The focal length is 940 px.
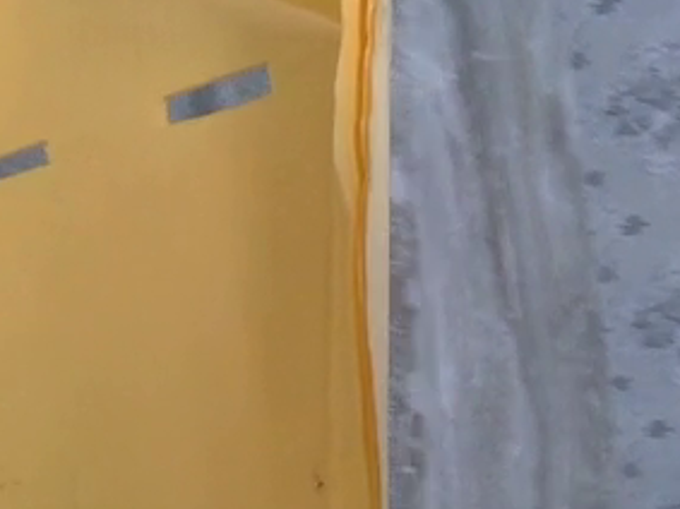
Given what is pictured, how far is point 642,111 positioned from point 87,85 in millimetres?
393

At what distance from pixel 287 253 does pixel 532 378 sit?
0.963ft

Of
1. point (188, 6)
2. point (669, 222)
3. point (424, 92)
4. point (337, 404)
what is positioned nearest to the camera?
point (337, 404)

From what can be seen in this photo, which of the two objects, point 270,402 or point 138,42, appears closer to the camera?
point 270,402

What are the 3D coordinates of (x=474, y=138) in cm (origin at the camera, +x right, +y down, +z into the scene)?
(5.4, -4.6, 38.2)

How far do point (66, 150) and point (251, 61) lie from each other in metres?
0.04

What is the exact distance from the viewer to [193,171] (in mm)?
147

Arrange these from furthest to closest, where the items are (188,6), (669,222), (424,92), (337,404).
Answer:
1. (669,222)
2. (424,92)
3. (188,6)
4. (337,404)

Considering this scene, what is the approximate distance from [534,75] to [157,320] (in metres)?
0.33

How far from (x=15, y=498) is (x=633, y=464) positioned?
0.45 m

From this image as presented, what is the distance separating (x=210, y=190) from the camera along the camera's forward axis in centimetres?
14.6

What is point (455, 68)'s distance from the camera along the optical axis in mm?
375

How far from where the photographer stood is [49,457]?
146mm

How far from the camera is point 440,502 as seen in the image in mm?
332

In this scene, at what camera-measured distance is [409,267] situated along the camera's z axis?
0.33 meters

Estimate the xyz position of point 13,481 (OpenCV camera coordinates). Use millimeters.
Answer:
(-52, 36, 147)

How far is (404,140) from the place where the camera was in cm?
33.5

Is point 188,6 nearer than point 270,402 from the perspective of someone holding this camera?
No

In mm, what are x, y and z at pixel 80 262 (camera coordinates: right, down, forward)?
(-41, 2, 152)

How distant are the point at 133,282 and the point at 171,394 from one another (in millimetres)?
19

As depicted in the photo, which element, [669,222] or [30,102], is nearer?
[30,102]

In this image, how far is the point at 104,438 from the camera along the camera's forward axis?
14.3 centimetres

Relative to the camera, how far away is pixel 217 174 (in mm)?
146
